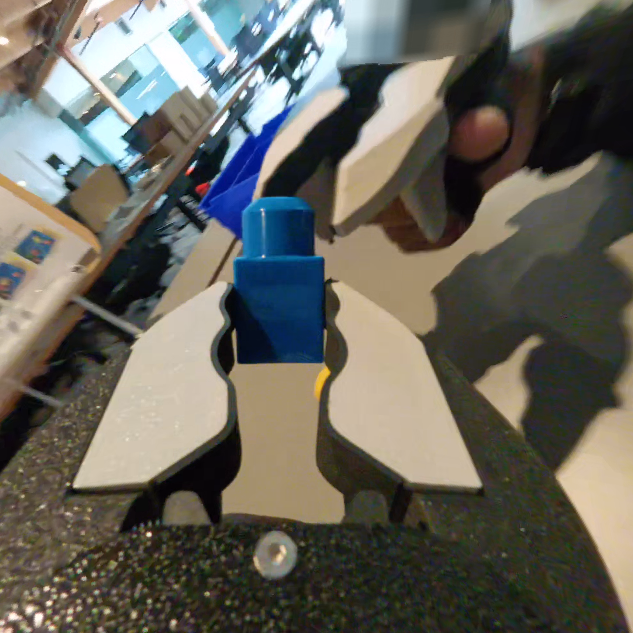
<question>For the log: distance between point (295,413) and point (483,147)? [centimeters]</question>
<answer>approximately 23.8 centimetres</answer>
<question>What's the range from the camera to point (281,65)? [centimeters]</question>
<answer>approximately 376.9 centimetres</answer>
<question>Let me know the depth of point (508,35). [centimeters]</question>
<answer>approximately 14.2 centimetres</answer>
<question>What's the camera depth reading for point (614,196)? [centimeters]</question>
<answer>approximately 27.3 centimetres</answer>
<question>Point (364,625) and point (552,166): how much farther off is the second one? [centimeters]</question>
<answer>approximately 20.7 centimetres</answer>
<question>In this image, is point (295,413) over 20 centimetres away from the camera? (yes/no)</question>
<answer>yes</answer>
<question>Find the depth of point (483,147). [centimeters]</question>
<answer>approximately 14.3 centimetres</answer>
